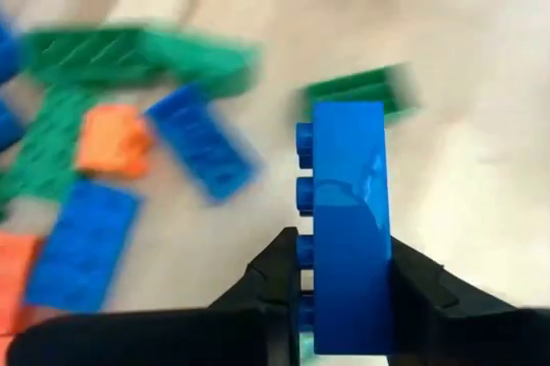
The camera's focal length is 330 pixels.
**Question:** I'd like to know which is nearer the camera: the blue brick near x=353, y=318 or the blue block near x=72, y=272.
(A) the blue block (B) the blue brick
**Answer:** (B)

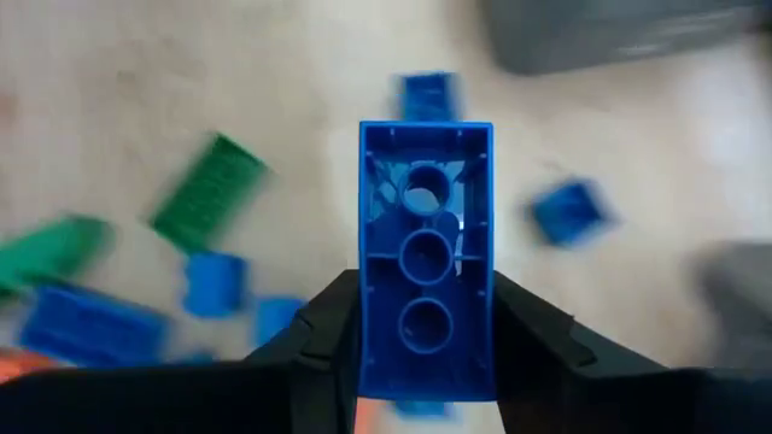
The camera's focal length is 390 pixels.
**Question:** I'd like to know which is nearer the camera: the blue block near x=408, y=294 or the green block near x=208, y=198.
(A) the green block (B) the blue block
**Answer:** (B)

